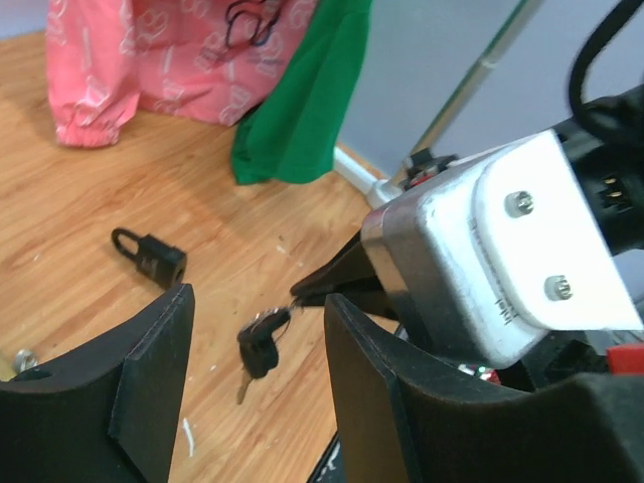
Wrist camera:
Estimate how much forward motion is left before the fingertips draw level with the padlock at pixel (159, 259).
19.2 centimeters
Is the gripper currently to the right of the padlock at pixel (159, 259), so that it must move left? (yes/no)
Yes
